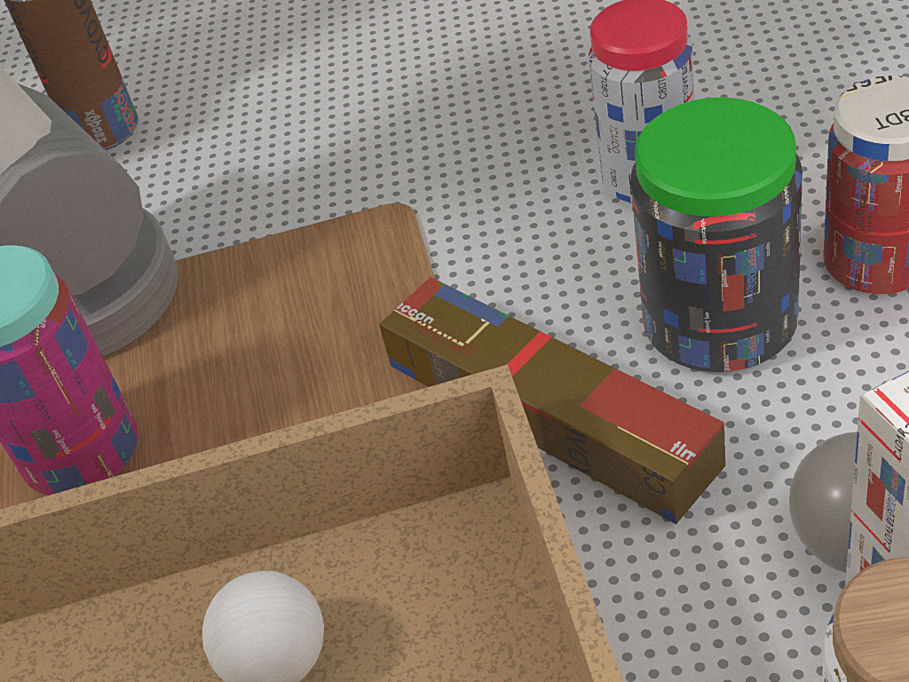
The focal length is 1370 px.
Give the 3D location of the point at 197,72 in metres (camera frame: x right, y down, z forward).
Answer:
(-0.195, -0.203, 1.040)

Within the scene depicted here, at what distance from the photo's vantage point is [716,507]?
694 millimetres

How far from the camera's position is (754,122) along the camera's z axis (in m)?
0.693

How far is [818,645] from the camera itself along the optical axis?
2.075 ft

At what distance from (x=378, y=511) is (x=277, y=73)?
1.413ft

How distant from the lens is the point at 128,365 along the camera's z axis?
32.65 inches

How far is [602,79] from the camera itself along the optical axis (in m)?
0.794

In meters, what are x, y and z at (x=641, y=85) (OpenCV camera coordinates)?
(0.107, -0.146, 0.784)

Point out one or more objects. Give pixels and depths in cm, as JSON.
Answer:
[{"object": "ball", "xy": [263, 629], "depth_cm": 61.8}]

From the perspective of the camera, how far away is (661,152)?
68.9 centimetres

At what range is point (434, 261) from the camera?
2.798ft

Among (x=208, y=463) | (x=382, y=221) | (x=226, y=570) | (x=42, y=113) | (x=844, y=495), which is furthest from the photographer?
(x=382, y=221)

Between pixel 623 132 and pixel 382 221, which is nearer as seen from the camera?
pixel 623 132

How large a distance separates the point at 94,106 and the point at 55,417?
12.66 inches

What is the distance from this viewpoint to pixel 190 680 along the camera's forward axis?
667 mm

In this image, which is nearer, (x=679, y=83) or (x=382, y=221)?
(x=679, y=83)

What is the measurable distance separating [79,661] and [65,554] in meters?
0.054

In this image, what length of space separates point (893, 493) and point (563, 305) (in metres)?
0.314
